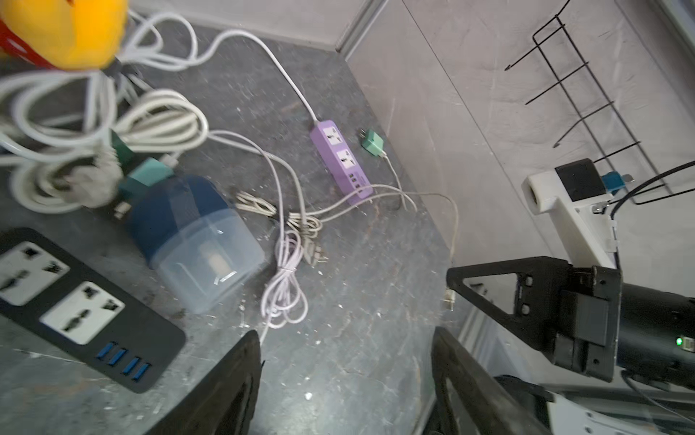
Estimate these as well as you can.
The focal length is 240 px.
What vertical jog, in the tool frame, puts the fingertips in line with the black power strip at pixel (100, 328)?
The gripper should go 8.2 centimeters down.

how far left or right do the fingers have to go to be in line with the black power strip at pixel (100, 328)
20.0 centimeters left, roughly.

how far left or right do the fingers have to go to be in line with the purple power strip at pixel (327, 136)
3.6 centimeters left, roughly.

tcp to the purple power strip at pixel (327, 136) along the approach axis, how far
Roughly 40.1 centimeters.

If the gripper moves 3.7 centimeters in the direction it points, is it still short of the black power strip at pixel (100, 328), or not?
yes

